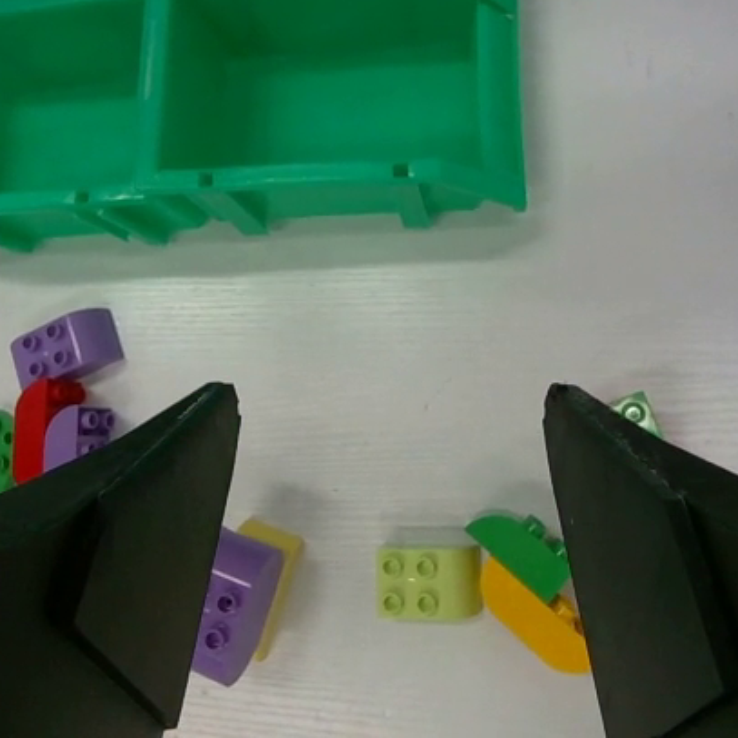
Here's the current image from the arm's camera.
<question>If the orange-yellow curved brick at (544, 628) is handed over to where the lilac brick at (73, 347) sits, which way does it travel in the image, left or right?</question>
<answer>left</answer>
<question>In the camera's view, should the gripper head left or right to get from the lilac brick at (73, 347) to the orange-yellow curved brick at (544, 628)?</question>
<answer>right</answer>
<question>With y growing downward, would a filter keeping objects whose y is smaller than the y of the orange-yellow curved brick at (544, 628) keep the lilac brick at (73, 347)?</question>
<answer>yes</answer>
